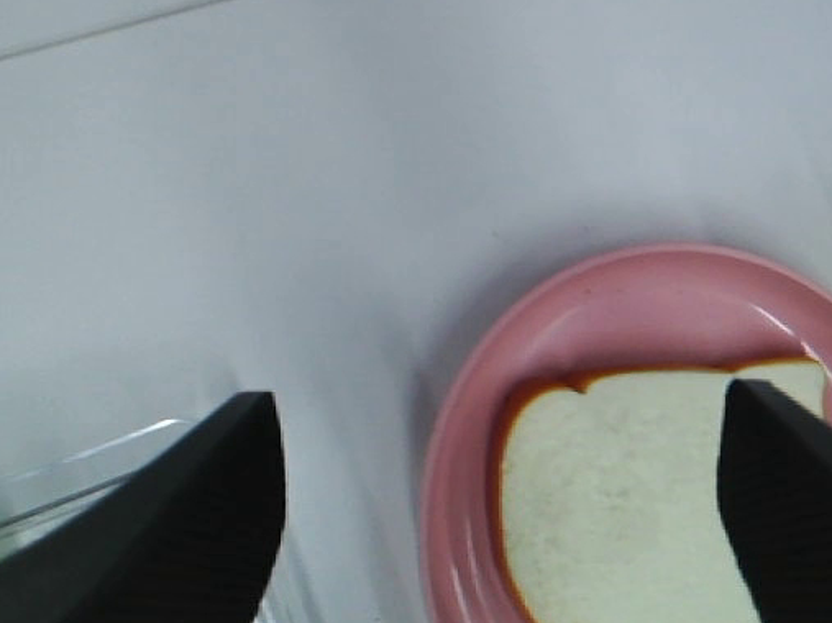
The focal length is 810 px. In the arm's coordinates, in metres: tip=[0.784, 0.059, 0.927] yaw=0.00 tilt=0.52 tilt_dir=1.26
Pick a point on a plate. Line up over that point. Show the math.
Plate: at (701, 305)
Spot straight below the gripper: (392, 375)
Error right in the image: about 0.123 m
Error up in the image: about 0.030 m
Image right, in the arm's axes = (cos(yaw), sin(yaw)) = (cos(0.00), sin(0.00)) = (1.000, 0.000)
Image up, in the arm's axes = (-sin(yaw), cos(yaw)) = (0.000, 1.000)
Move = error right * image right + error up * image up = 0.123 * (1.000, 0.000) + 0.030 * (0.000, 1.000) = (0.123, 0.030) m
Target = tip + move = (0.784, 0.059) + (0.123, 0.030) = (0.907, 0.089) m
Distance to move = sqrt(0.123^2 + 0.030^2) = 0.127 m
Lined up before moving (within 0.02 m)? 0.127 >= 0.02, so no
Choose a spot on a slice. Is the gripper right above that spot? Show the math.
Slice: at (617, 553)
Spot straight below the gripper: (392, 375)
Error right in the image: about 0.081 m
Error up in the image: about -0.061 m
Image right, in the arm's axes = (cos(yaw), sin(yaw)) = (cos(0.00), sin(0.00)) = (1.000, 0.000)
Image up, in the arm's axes = (-sin(yaw), cos(yaw)) = (0.000, 1.000)
Move = error right * image right + error up * image up = 0.081 * (1.000, 0.000) + (-0.061) * (0.000, 1.000) = (0.081, -0.061) m
Target = tip + move = (0.784, 0.059) + (0.081, -0.061) = (0.865, -0.002) m
Distance to move = sqrt(0.081^2 + (-0.061)^2) = 0.101 m
Lined up (within 0.02 m)? 0.101 >= 0.02, so no
